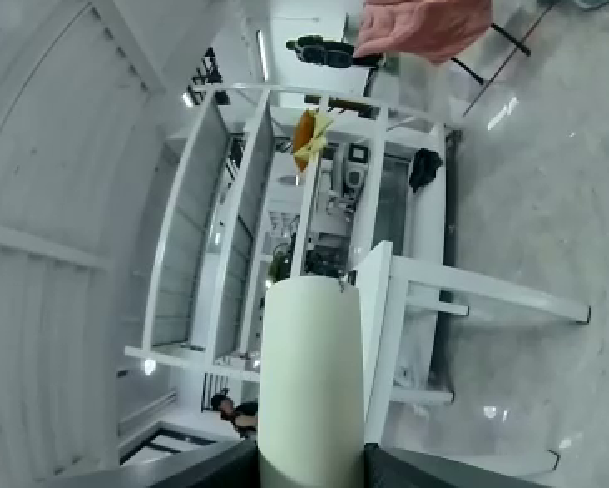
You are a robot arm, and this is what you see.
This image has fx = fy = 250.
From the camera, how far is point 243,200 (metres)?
1.55m
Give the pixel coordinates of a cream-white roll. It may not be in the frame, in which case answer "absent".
310,438
